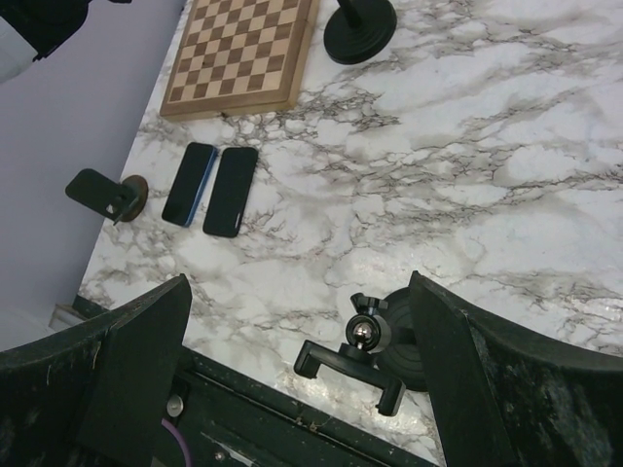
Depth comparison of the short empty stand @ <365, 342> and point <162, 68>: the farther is point <162, 68>.
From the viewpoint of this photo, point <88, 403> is 8.4 centimetres away.
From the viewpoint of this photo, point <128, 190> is 67.8 centimetres away.
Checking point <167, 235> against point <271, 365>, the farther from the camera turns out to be point <167, 235>.
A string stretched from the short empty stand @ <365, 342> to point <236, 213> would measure 36.8 centimetres.
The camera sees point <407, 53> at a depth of 52.6 centimetres.
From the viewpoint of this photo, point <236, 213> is 58.5 centimetres away.
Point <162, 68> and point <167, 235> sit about 38.5 centimetres from each other.
